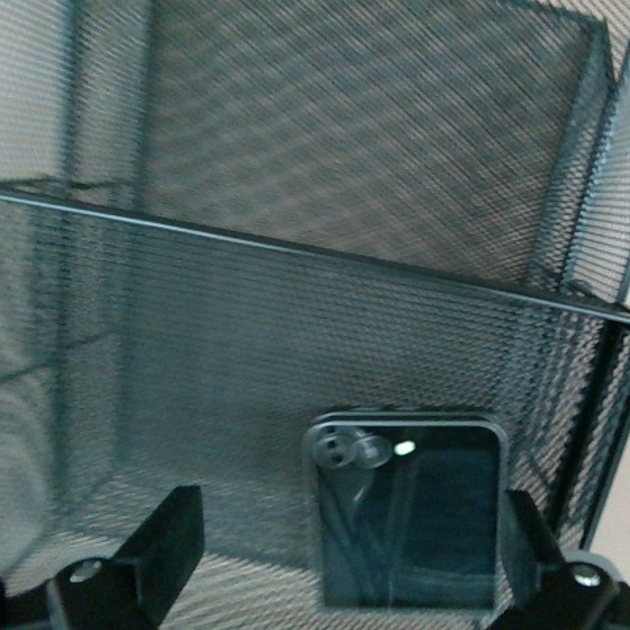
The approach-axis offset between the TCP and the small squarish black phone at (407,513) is 3.2 centimetres.
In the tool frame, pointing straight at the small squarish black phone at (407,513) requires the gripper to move down.
